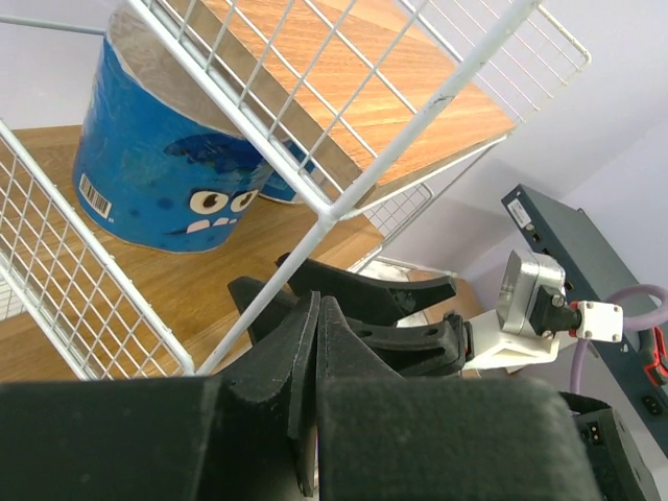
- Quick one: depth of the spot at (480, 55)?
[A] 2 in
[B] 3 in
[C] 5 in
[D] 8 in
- B
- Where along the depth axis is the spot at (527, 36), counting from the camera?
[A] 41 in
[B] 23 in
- B
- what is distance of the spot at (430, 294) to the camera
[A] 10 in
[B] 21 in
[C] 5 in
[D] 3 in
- A
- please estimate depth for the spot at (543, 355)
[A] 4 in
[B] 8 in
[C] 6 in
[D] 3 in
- B
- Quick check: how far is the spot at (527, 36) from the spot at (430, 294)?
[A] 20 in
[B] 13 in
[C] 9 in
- A
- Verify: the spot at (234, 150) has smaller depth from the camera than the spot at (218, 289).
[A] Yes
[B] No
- A
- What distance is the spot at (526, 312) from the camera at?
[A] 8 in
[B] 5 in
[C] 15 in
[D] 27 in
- A
